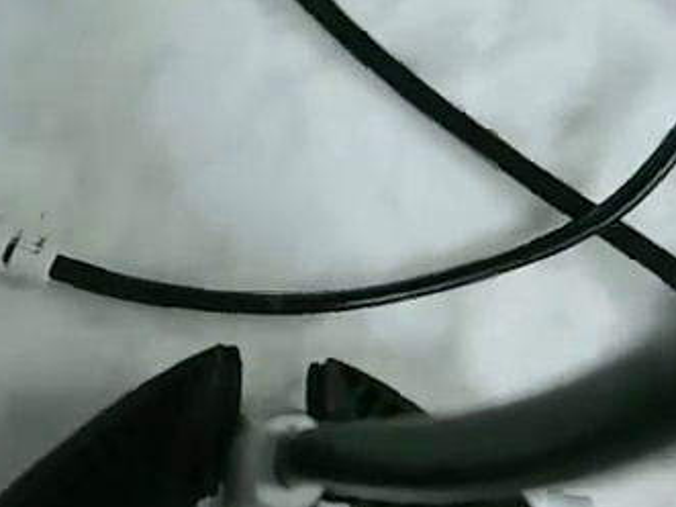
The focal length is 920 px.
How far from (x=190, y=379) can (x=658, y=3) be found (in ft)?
0.404

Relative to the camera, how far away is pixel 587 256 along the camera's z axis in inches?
6.68

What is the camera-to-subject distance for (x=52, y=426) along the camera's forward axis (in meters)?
0.148

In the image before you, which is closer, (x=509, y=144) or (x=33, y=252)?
(x=33, y=252)

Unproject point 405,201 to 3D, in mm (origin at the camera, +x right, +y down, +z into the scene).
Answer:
(12, -9, 168)

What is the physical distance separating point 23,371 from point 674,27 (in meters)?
0.138

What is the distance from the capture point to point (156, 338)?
15.4cm

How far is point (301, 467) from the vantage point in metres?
0.108

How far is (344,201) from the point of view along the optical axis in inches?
6.54

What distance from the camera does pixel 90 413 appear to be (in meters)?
0.149

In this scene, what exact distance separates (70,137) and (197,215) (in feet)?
0.087

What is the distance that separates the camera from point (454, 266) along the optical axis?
0.536 feet

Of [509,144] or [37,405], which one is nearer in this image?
[37,405]

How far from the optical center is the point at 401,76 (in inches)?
6.80

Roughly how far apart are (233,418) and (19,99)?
7.5 centimetres

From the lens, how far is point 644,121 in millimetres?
179

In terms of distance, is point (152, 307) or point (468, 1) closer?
point (152, 307)

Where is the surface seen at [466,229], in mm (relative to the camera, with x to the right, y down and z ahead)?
(23, -4, 168)

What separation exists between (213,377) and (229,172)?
0.161 ft

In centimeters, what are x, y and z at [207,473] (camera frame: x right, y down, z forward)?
(-1.7, 2.8, 11.8)
